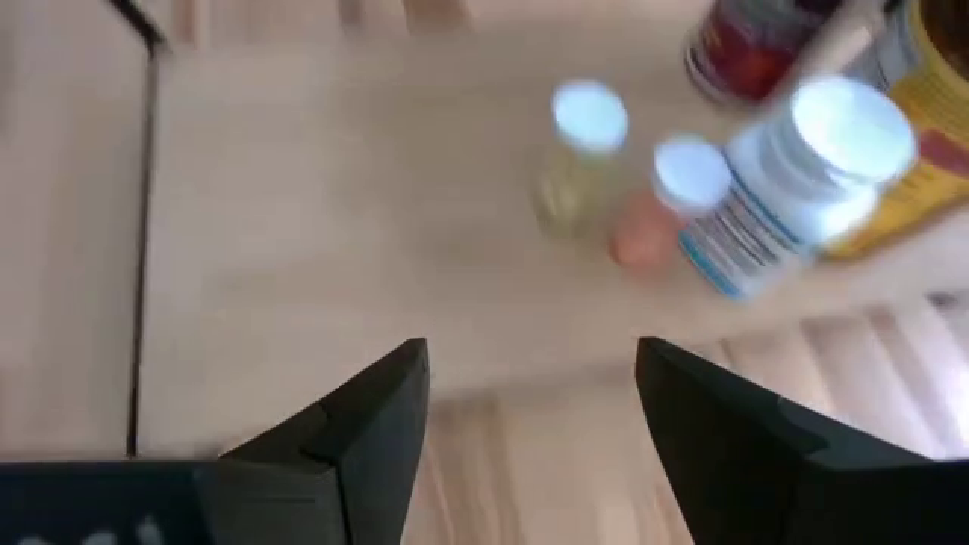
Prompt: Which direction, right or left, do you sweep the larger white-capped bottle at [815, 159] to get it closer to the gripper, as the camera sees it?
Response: left

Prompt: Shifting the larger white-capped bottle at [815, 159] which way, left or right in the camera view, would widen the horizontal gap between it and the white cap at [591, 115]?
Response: right

